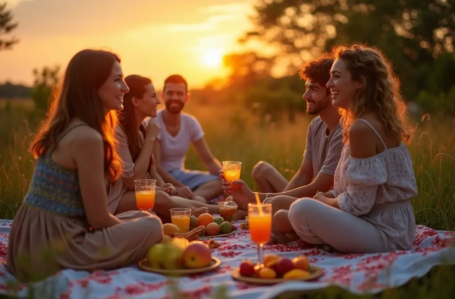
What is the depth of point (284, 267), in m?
3.604
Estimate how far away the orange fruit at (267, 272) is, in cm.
356.6
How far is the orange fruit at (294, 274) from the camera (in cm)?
352.3
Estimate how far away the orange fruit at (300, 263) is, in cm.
365.0
